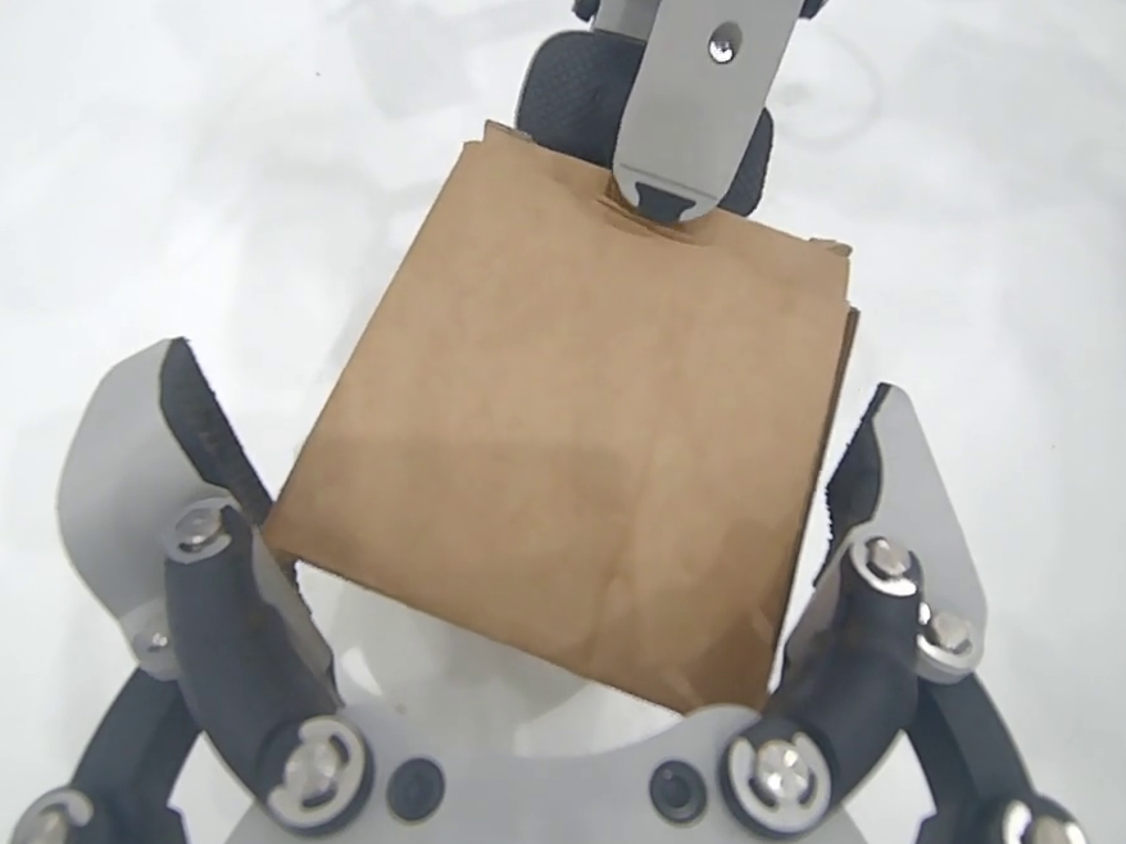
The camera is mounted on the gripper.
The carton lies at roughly 9.9 centimetres from the camera.
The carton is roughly 8.0 centimetres across.
